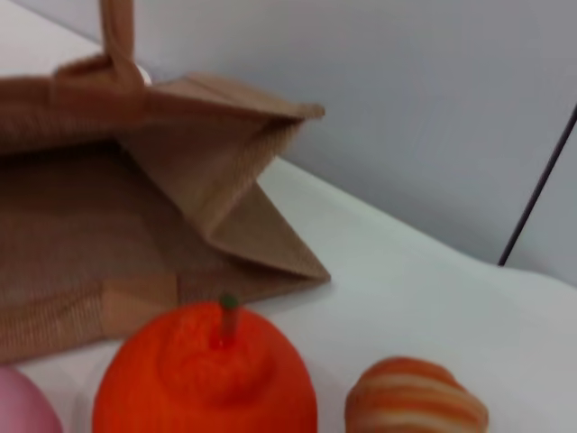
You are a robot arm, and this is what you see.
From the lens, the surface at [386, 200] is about 43.6 centimetres away.
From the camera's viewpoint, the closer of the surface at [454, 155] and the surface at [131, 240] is the surface at [131, 240].
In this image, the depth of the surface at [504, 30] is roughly 32.6 centimetres.
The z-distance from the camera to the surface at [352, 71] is 39.8 centimetres.
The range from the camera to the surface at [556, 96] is 32.7 centimetres.
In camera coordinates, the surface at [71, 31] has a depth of 55.8 centimetres.
